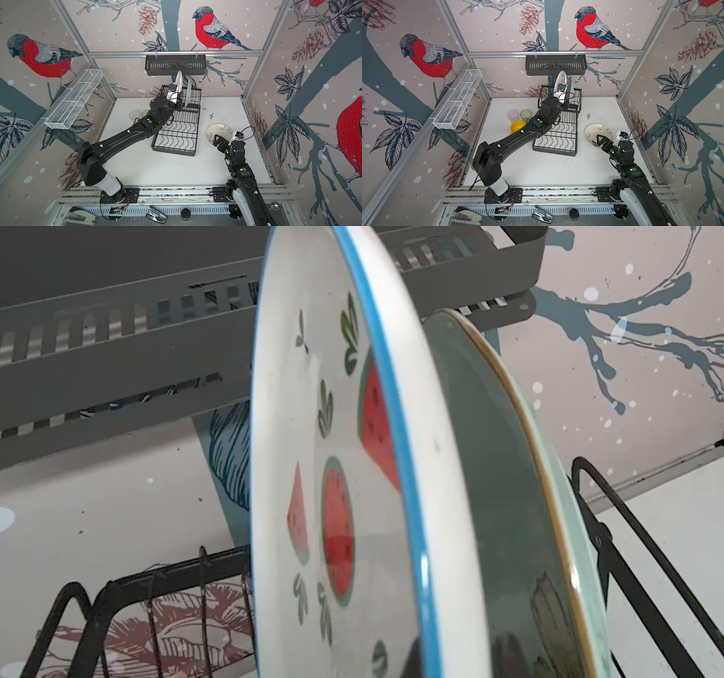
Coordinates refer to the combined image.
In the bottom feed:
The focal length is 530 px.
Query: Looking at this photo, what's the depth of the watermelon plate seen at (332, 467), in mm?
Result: 176 millimeters
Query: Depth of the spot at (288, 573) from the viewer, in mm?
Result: 217 millimeters
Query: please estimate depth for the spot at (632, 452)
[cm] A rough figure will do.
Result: 66 centimeters
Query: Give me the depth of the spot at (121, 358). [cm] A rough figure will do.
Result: 27 centimeters
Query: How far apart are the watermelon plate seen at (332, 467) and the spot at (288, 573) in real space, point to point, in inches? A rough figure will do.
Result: 2 inches
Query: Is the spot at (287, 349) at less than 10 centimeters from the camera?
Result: no
